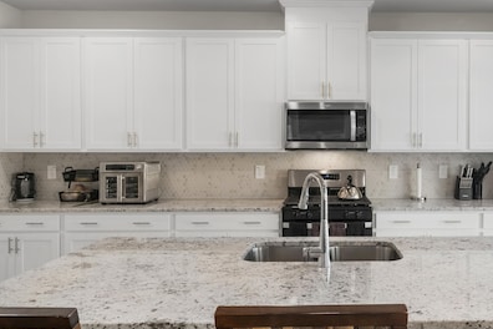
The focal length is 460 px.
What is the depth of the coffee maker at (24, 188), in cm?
419.1
